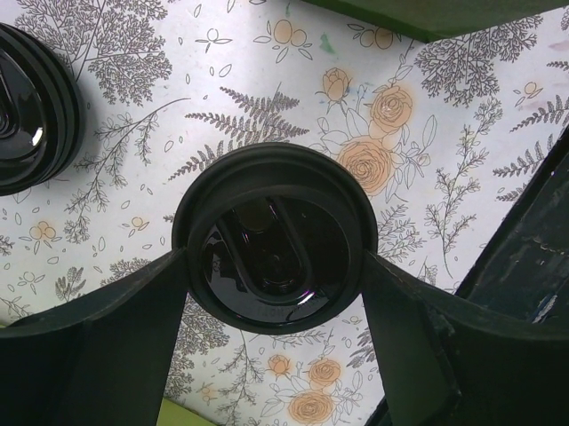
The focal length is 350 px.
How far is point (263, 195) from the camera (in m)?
0.127
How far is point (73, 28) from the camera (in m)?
0.201
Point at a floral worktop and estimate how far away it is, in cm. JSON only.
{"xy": [444, 151], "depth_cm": 23.3}
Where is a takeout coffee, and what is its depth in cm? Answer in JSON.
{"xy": [276, 235], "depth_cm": 13.9}
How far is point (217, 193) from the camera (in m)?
0.135
